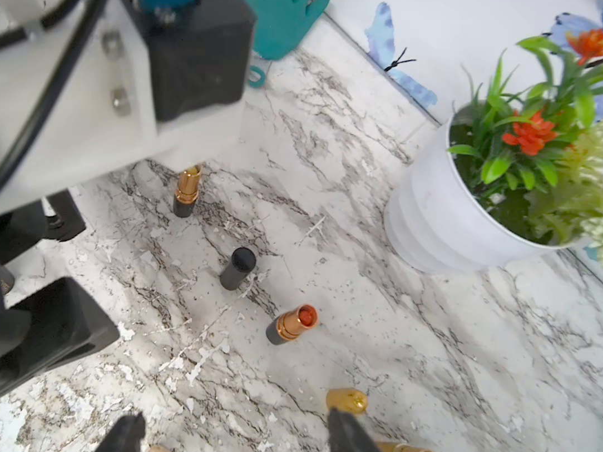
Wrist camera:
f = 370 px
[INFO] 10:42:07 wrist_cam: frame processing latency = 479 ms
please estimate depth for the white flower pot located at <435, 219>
13.2 inches

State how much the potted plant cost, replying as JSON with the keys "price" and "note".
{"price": null, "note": "The price can't be told from the photo."}

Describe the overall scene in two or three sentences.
A marbled white and grey surface holds several small gold and black cylindrical items, with a white pot of artificial-looking greenery and orange flowers to the right. White and black robot parts with a dark cable come in from the left. Blue butterfly decorations show on the white surface behind, and a teal object is partly visible at the top.

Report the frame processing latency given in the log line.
The frame processing latency is 479 ms.

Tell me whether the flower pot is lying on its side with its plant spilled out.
No, it isn't.

